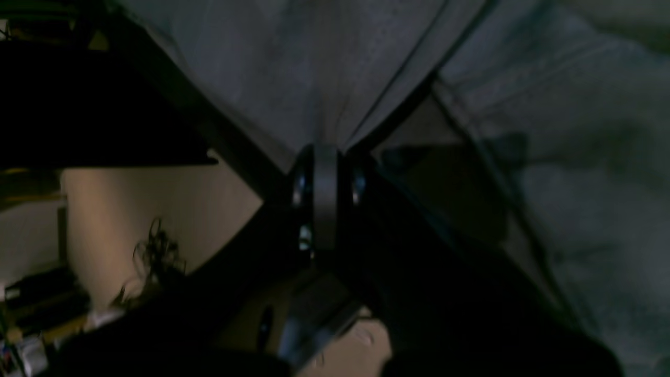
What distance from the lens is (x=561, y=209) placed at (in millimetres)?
79

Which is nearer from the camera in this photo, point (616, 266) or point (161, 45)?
point (616, 266)

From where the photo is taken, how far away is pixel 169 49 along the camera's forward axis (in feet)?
0.55

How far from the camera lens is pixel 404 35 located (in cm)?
9.3

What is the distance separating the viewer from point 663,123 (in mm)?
65

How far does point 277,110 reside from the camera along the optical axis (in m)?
0.13

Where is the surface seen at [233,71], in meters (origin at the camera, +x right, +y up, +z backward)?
(-0.051, 0.058, -0.141)

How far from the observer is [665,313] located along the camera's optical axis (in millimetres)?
70

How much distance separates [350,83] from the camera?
108mm

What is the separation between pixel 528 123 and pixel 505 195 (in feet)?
0.07

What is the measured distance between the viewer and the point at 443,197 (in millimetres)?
97

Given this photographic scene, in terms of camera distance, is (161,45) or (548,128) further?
(161,45)

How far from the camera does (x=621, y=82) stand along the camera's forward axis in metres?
0.07

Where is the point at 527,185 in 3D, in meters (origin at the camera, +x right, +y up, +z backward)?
(0.055, 0.001, -0.082)

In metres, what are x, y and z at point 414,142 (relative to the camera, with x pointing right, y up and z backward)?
(0.027, 0.016, -0.099)

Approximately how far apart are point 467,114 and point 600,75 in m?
0.03

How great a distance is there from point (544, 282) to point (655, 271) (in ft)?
0.08

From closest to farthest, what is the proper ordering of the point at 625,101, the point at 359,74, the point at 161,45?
the point at 625,101, the point at 359,74, the point at 161,45

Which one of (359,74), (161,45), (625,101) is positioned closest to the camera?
(625,101)

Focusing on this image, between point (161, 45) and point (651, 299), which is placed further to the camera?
point (161, 45)

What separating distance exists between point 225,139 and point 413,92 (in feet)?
0.34

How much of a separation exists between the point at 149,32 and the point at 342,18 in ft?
0.47
